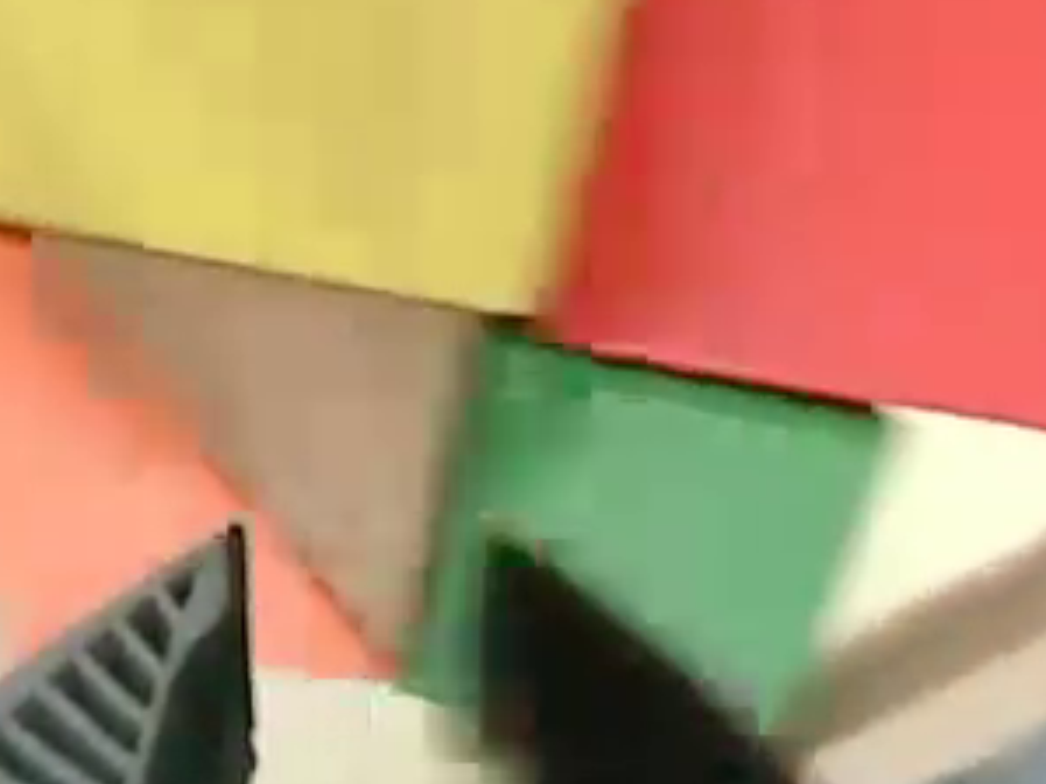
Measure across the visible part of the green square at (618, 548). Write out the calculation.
Real size: about 3.5 cm
Edge pixels: (445, 511), (828, 594)
Size in pixels = sqrt((828 - 445)^2 + (594 - 511)^2) = 392 px
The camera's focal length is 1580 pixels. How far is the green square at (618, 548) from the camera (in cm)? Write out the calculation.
Distance from the camera = focal length * real size / size in pixels = 1580 * 3.5 / 392 = 14.1 cm
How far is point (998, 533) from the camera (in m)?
0.146
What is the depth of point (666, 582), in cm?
13.9
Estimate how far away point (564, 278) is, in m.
0.125
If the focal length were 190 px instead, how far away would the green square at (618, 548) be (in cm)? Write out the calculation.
Distance from the camera = focal length * real size / size in pixels = 190 * 3.5 / 392 = 1.7 cm
